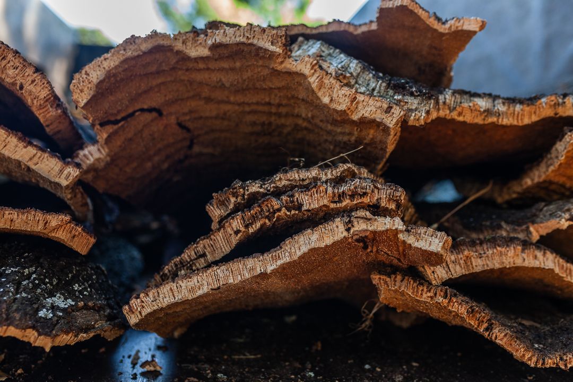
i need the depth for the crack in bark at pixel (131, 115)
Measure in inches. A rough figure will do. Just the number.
21
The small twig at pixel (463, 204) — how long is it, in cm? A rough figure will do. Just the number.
8
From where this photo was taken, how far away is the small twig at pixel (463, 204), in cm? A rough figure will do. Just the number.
57
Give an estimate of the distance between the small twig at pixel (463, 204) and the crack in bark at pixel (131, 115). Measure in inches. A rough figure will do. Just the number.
13
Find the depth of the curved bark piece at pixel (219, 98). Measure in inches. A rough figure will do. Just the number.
21
